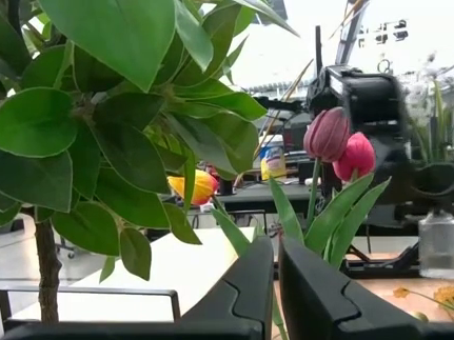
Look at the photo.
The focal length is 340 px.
(1) If a person described the red tulip at <357, 160> as being to the left of the yellow tulip at <204, 181> here, did they get it right?
Solution: No.
(2) The maroon tulip at <327, 135> sits toward which compass direction, east or west, if this photo was taken with the camera level and looking north?
Solution: East.
(3) Would moving the yellow tulip at <204, 181> a bit to the left, as the camera sees it, bring it sideways closer to the red tulip at <357, 160>?
Solution: No.
